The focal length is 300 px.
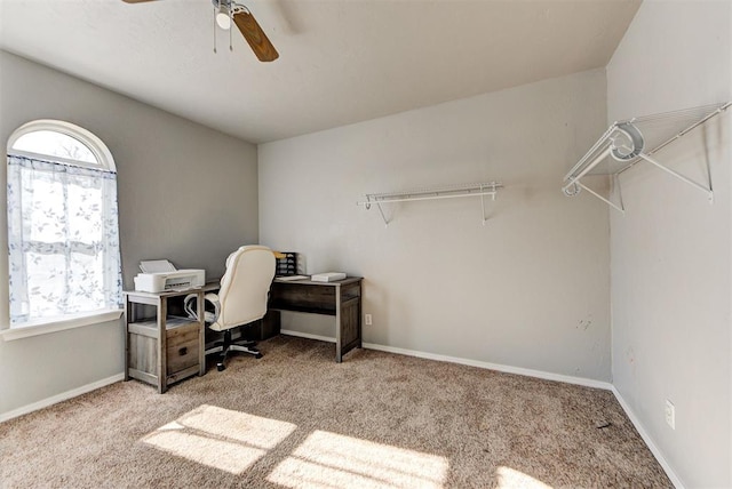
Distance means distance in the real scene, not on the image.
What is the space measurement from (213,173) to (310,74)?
1.73 metres

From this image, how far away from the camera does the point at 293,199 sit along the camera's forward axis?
369 centimetres

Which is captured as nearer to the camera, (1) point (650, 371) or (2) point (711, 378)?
(2) point (711, 378)

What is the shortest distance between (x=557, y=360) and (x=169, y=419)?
9.40 feet

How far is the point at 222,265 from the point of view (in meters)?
3.47

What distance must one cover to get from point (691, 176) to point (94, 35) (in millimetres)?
3275

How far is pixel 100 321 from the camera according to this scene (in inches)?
93.7

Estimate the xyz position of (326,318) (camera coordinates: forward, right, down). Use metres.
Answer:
(3.44, -0.46, 0.86)

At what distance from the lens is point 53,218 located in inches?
86.1

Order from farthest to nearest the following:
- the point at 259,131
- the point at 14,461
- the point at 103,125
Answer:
the point at 259,131, the point at 103,125, the point at 14,461

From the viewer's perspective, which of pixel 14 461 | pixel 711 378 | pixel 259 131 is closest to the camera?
pixel 711 378

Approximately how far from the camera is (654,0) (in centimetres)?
149

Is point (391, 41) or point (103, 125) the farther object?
point (103, 125)

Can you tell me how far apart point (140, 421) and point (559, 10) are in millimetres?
3562

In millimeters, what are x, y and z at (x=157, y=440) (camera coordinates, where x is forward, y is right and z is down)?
(1714, -1211, 1138)

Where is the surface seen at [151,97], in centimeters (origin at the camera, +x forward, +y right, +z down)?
(262, -190, -130)

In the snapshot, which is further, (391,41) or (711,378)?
(391,41)

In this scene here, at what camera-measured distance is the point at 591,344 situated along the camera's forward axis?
2.28 metres

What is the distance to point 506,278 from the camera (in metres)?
2.57

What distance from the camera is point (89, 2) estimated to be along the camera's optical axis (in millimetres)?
1583

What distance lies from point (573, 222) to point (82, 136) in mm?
3970

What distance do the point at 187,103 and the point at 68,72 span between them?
0.78 meters

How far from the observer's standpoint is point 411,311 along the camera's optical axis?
298cm
